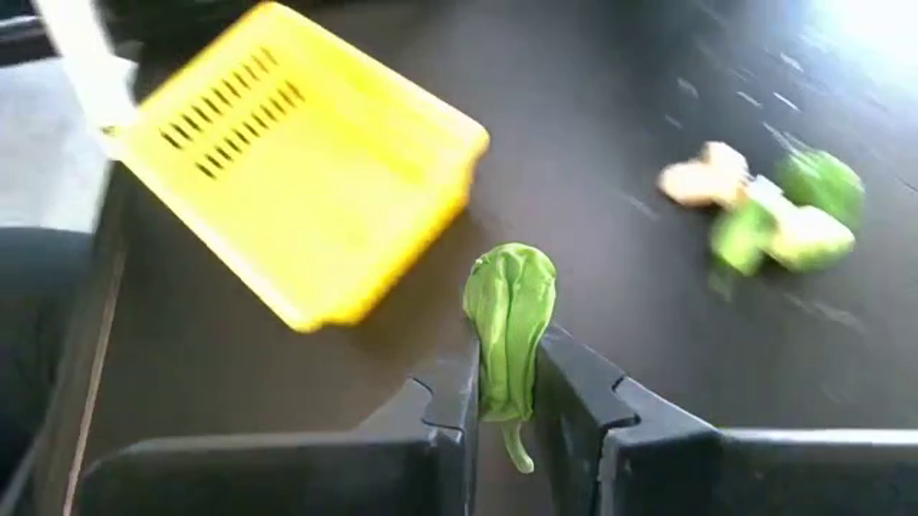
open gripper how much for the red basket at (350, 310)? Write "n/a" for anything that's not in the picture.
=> n/a
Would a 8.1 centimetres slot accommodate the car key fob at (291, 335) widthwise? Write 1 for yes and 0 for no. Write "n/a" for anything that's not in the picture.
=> n/a
